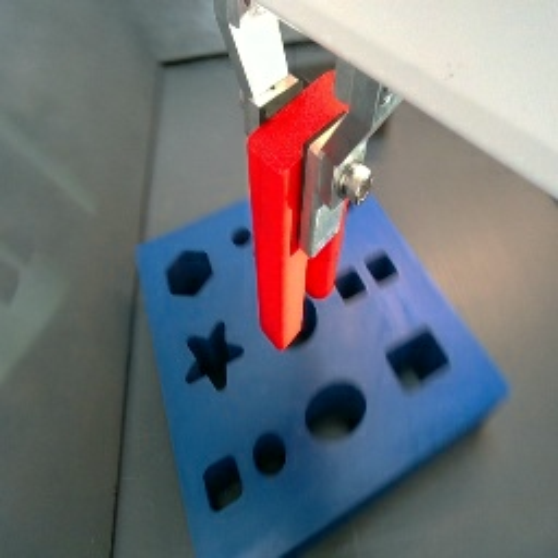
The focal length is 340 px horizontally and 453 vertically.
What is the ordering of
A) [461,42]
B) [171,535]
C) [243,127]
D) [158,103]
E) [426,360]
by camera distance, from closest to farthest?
[461,42]
[171,535]
[426,360]
[243,127]
[158,103]

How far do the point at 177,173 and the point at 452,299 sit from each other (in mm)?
347

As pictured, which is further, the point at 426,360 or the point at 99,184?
the point at 99,184

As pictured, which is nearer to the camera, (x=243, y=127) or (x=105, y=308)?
(x=105, y=308)

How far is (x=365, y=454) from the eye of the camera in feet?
0.73

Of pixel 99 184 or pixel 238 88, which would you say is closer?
pixel 99 184

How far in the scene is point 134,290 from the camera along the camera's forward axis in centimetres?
35.2

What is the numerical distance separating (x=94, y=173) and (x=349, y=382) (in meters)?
0.32

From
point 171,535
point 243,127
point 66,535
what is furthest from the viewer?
point 243,127

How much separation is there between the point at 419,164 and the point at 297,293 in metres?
0.35

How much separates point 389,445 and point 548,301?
23.0 centimetres

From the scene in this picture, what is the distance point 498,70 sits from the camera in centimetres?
6.0

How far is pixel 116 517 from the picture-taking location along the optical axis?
0.26 metres

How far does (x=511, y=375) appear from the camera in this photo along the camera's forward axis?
298 mm

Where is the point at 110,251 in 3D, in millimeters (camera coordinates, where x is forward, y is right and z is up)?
(348, -166, 23)

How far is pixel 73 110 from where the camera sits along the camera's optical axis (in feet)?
1.26

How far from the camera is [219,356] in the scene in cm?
29.3

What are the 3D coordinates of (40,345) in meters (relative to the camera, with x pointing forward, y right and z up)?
(0.261, -0.179, -0.037)

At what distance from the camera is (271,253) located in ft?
0.46

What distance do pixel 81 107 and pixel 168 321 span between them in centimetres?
25.3

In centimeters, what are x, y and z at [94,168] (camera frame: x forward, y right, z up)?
(37.6, -19.7, 9.4)

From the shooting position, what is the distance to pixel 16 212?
289 millimetres

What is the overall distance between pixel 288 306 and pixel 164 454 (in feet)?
0.59
